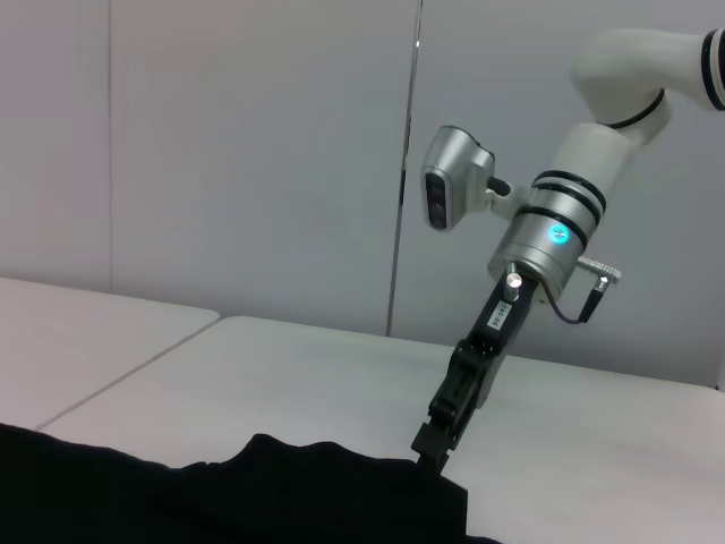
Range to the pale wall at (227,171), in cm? approx. 85.8 centimetres
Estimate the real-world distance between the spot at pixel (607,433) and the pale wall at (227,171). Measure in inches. approx. 20.7 inches
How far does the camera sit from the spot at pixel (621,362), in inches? approx. 32.0 inches
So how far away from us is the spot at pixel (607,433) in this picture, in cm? approx. 61.9 centimetres
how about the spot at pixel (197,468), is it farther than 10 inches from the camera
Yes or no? yes
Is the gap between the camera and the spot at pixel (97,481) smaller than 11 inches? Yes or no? no
